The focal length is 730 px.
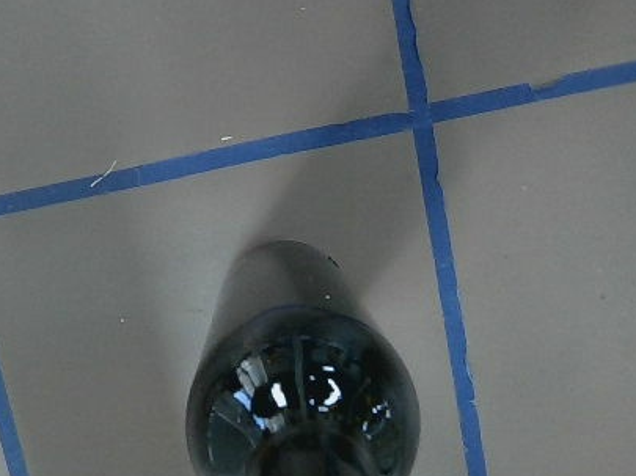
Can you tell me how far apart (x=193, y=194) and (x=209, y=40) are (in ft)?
0.25

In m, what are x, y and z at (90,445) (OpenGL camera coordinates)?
(-0.121, -0.110, -0.375)

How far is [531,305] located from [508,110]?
99 millimetres

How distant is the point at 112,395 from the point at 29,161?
0.418 feet

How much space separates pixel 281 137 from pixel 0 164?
0.14m

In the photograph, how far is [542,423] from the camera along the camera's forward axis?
1.261ft

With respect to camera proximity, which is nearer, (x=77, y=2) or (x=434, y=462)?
(x=77, y=2)

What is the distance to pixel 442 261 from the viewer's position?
373 millimetres

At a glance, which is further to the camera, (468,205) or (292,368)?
(468,205)

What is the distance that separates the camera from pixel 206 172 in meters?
0.36

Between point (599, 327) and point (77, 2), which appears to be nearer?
point (77, 2)

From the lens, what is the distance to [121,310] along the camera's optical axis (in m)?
0.37

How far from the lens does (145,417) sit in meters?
0.38

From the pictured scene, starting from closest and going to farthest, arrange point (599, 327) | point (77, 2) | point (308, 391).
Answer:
point (308, 391) < point (77, 2) < point (599, 327)

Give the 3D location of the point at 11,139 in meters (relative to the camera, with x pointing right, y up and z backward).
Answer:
(-0.153, 0.049, -0.357)

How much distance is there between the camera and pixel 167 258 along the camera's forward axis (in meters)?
0.37

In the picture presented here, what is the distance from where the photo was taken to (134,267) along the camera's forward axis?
1.202 ft

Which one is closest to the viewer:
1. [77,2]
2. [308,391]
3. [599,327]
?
[308,391]

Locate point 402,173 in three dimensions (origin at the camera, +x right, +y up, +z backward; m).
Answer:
(0.042, 0.032, -0.367)

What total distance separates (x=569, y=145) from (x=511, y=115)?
33mm

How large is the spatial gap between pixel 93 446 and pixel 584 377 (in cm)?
26.1

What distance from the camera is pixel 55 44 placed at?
353mm

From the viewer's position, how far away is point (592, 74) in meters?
0.37
